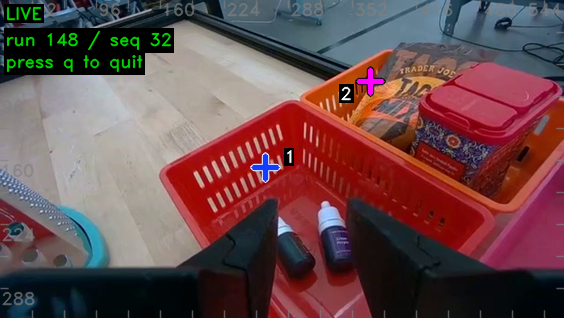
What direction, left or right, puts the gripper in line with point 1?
left
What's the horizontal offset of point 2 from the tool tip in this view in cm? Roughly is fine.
7 to the right
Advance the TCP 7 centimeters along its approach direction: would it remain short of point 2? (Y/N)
Y
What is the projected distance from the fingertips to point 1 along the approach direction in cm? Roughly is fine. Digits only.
12
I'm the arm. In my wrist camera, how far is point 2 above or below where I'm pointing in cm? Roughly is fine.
3 up
